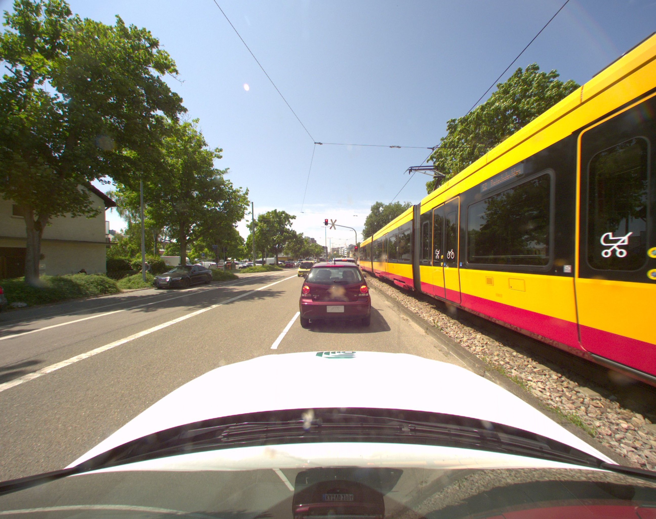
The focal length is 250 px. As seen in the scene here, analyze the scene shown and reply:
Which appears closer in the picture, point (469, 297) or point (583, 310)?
point (583, 310)

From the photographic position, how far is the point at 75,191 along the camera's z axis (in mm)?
10490

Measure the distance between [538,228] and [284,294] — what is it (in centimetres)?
943

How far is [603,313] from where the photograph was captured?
7.79ft

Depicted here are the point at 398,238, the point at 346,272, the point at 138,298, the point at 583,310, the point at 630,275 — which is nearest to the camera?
the point at 630,275

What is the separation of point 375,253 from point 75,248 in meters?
22.2

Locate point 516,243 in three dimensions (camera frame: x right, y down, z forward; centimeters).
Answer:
(272, -21, 364)

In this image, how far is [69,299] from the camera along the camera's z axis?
36.0 ft

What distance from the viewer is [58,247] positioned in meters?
17.3

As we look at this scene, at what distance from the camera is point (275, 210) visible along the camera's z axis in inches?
1961

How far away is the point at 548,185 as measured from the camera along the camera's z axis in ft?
10.5

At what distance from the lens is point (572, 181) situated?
447cm

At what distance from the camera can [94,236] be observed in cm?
1953

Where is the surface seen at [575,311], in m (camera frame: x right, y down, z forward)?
(2.69, 0.58, 2.72)

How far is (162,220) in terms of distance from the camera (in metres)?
19.0

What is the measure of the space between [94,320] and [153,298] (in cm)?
521

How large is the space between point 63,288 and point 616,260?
17216 mm

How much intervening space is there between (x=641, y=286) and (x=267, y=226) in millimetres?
43978

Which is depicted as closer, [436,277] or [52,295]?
[436,277]

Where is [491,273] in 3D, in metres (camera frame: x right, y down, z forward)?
(2.70, 0.26, 4.18)

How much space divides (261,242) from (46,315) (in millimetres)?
33404

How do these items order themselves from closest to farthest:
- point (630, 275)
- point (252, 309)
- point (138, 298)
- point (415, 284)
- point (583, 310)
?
point (630, 275)
point (583, 310)
point (252, 309)
point (415, 284)
point (138, 298)
